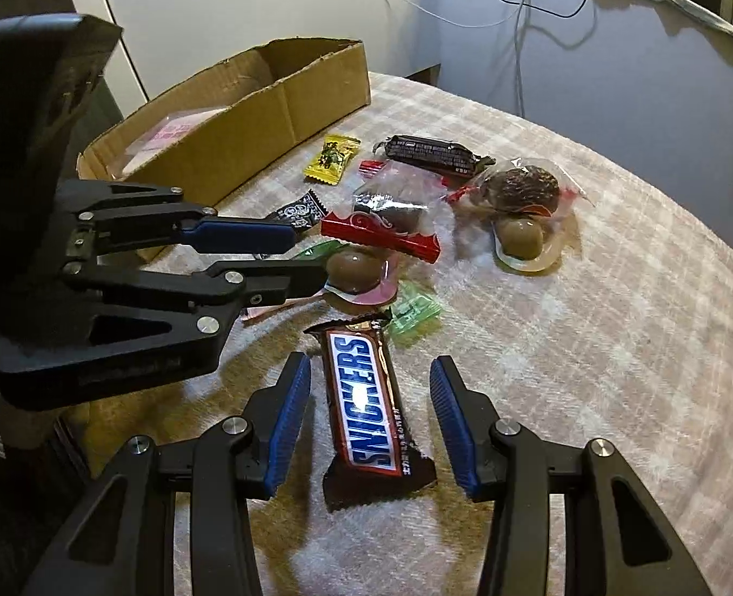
How much farther than the surface at (83,264) is the surface at (478,166) from the camera?
4.1 in
Find the depth of the surface at (185,234).
5.3 in
Is the camera closer to the surface at (417,39) than to the surface at (601,114)? (yes/no)
no
What distance is the surface at (358,331) from the camera at?
5.3 in
